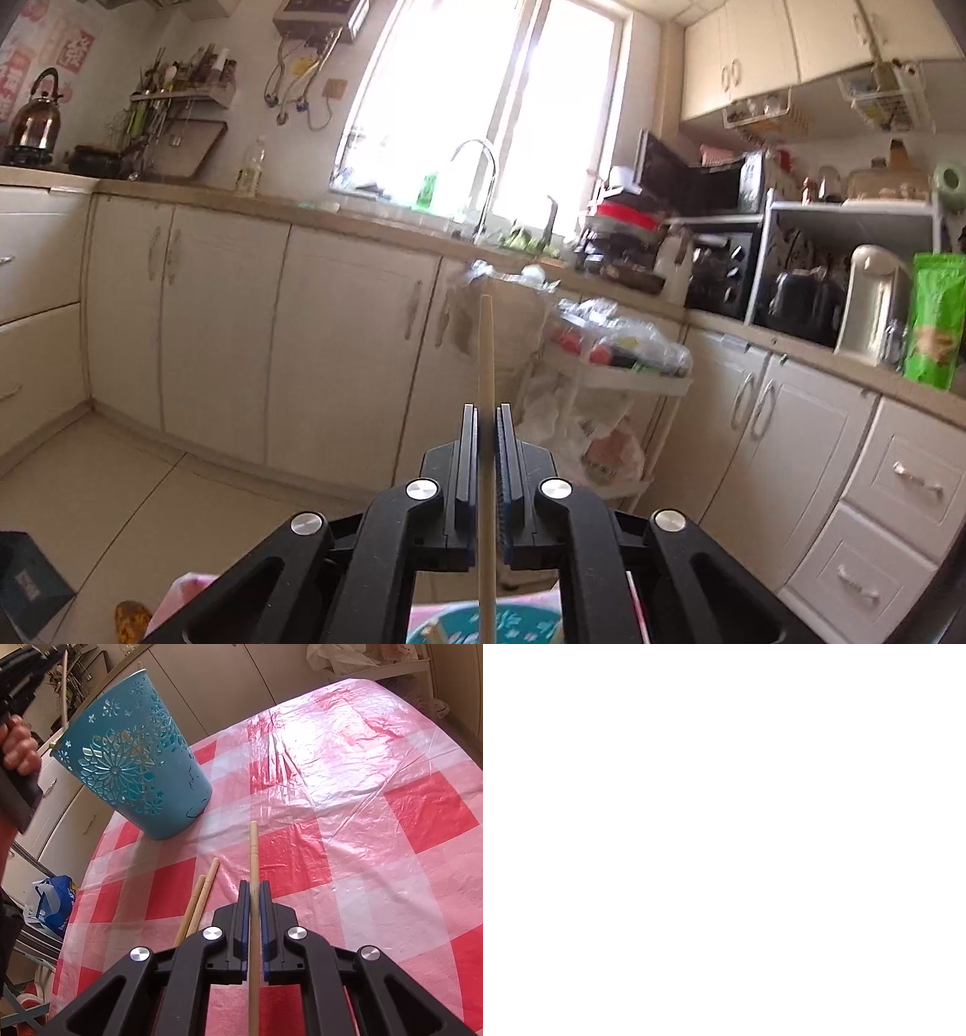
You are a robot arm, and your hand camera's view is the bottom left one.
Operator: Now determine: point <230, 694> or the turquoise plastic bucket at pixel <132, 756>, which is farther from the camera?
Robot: point <230, 694>
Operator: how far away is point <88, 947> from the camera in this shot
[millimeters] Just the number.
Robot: 211
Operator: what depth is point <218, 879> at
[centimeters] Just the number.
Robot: 18.2
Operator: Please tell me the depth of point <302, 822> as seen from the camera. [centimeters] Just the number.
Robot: 17.3
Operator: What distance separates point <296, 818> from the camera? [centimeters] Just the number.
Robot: 17.9
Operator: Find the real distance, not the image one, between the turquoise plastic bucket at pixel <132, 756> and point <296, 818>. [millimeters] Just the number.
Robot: 148
